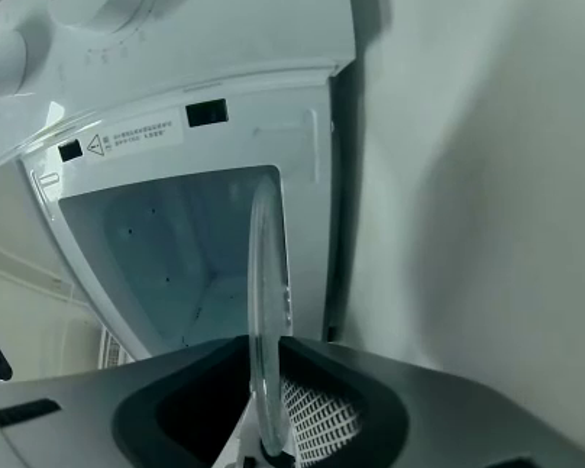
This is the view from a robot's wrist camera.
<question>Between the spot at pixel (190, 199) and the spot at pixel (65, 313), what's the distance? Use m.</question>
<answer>3.069 meters</answer>
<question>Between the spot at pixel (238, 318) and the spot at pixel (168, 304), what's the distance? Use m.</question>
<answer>0.127 meters</answer>
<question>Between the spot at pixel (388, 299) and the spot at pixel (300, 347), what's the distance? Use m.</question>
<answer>0.055 meters</answer>
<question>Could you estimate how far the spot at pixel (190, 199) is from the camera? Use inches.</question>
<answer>15.2 inches</answer>
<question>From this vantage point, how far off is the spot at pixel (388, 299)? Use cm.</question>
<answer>11.5 centimeters</answer>
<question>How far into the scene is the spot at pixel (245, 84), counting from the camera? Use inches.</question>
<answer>3.8 inches</answer>
